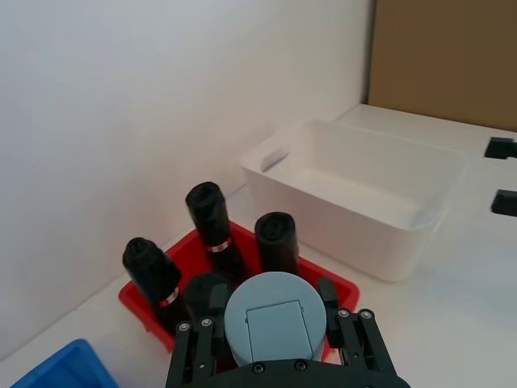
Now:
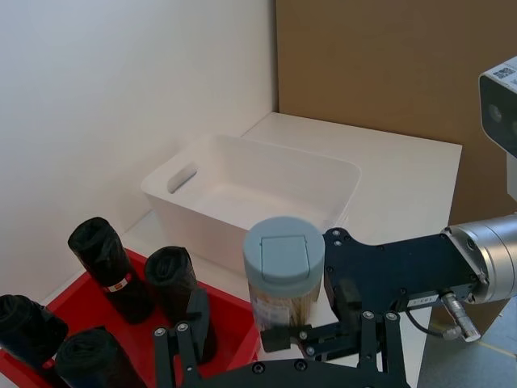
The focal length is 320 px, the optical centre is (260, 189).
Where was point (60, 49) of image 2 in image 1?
[184, 32]
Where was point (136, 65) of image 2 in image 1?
[242, 49]
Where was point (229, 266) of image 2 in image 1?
[317, 246]
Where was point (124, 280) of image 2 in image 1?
[226, 242]
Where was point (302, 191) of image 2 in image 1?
[395, 181]
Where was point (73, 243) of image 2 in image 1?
[190, 201]
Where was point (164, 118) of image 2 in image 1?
[261, 101]
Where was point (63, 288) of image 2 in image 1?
[164, 248]
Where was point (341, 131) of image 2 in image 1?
[436, 125]
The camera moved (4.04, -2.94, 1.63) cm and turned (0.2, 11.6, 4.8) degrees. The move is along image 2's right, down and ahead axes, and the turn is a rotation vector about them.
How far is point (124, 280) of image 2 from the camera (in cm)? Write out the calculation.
Match in image 1: (226, 242)
Lens distortion: small
Corrected for the turn = (226, 242) rotated by (-0.2, -11.6, -4.8) degrees = (163, 251)
Parallax in x = 163 - 124 = 39 px
Pixels from centre = 163 - 260 = -97 px
Depth = (focal length * move right - pixels from centre * move ahead) / parallax = (320 * 4.04 - (-97) * 1.63) / 39 = (1292.8 - (-158.11)) / 39 = 1450.91 / 39 = 37.2 cm
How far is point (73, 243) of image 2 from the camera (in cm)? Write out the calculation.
Match in image 1: (190, 201)
Lens distortion: small
Corrected for the turn = (190, 201) rotated by (-0.2, -11.6, -4.8) degrees = (119, 212)
Parallax in x = 119 - 73 = 46 px
Pixels from centre = 119 - 260 = -141 px
Depth = (focal length * move right - pixels from centre * move ahead) / parallax = (320 * 4.04 - (-141) * 1.63) / 46 = (1292.8 - (-229.83)) / 46 = 1522.63 / 46 = 33.1 cm
